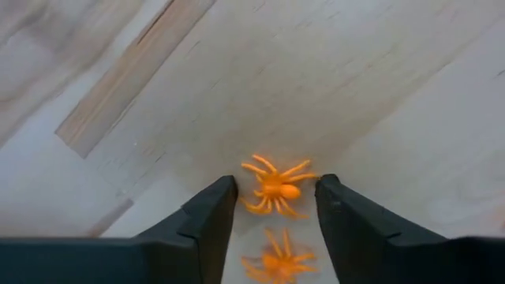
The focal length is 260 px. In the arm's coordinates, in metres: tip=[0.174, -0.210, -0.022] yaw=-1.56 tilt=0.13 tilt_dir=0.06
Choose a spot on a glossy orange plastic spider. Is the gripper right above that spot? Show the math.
Glossy orange plastic spider: at (274, 187)
Spot straight below the gripper: (277, 188)
Gap right in the image ≈ -0.002 m
Gap up in the image ≈ 0.004 m
Image right, in the arm's axes = (cos(yaw), sin(yaw)) = (cos(-1.56), sin(-1.56)) = (0.011, -1.000)
Image up, in the arm's axes = (-sin(yaw), cos(yaw)) = (1.000, 0.011)
Move = gap right × image right + gap up × image up = -0.002 × (0.011, -1.000) + 0.004 × (1.000, 0.011) = (0.004, 0.002) m
New position = tip + move = (0.174, -0.210) + (0.004, 0.002) = (0.178, -0.208) m
Length of the move = √(0.004² + 0.002²) = 0.004 m
Lined up (within 0.02 m)? 0.004 < 0.02, so yes
